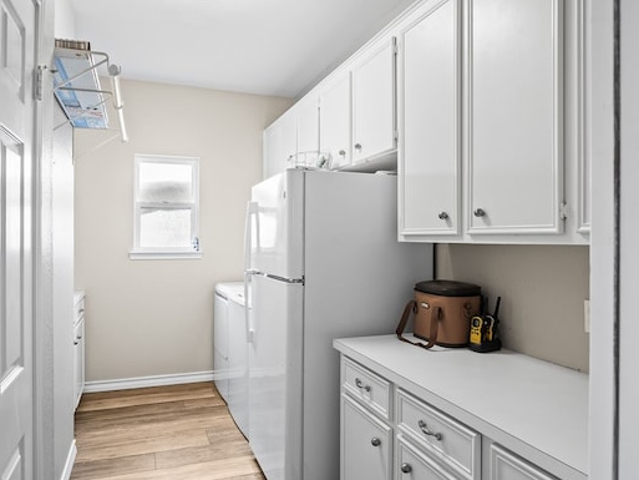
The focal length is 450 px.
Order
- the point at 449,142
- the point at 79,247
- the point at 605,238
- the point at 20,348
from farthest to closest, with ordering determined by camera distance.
the point at 79,247 → the point at 449,142 → the point at 20,348 → the point at 605,238

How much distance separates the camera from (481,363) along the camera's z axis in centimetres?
178

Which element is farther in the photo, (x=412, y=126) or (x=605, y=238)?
(x=412, y=126)

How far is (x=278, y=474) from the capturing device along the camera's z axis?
2.15 metres

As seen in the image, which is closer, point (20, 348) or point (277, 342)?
point (20, 348)

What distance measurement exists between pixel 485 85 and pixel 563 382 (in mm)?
1052

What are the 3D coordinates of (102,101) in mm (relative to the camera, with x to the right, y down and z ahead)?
(-974, -621, 1966)

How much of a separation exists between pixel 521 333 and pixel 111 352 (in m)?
3.17

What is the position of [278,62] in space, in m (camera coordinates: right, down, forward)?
(-0.32, -1.36, 3.44)

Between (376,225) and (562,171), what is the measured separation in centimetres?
100

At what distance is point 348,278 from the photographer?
2.17m

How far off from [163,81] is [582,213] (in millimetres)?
3499

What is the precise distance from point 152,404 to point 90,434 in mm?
579

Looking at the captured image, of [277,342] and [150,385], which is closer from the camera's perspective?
[277,342]

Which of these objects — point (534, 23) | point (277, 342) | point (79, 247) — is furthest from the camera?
point (79, 247)

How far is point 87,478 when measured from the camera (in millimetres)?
2382

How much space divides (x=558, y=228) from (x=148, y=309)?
11.0ft

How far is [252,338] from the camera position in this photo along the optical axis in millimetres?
2570

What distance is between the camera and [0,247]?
89cm

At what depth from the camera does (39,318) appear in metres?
1.17

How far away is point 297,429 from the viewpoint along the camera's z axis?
6.81ft

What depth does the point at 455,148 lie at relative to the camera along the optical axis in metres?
1.77

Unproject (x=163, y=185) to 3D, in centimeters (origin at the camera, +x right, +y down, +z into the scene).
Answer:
(-138, -48, 391)
